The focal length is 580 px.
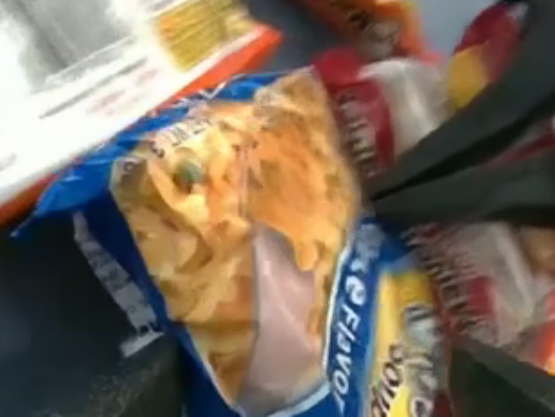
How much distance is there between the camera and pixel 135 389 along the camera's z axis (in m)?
0.08

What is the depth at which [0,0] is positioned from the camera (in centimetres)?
11.0

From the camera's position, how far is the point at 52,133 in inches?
4.35

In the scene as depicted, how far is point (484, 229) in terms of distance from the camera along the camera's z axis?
7.78 inches

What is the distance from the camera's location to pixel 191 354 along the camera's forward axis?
0.338 ft

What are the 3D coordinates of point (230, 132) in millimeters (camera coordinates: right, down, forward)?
(-10, -16, 124)

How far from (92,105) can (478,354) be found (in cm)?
8.7

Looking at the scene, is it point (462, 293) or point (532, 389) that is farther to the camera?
point (462, 293)

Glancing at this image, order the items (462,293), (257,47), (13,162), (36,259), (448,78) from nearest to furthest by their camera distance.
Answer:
(13,162) → (36,259) → (257,47) → (462,293) → (448,78)

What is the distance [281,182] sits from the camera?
0.13 m

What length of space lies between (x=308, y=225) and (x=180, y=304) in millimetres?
36

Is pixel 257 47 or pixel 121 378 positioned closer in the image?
pixel 121 378

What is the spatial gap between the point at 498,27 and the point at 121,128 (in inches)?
6.23

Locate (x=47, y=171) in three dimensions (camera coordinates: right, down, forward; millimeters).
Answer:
(-43, -7, 108)

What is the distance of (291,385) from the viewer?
0.11 meters

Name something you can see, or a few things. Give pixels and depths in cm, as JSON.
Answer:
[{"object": "blue-yellow soy sauce packet", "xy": [261, 272], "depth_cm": 11.0}]

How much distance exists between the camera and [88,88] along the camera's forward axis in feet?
0.39

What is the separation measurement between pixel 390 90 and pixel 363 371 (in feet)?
0.36
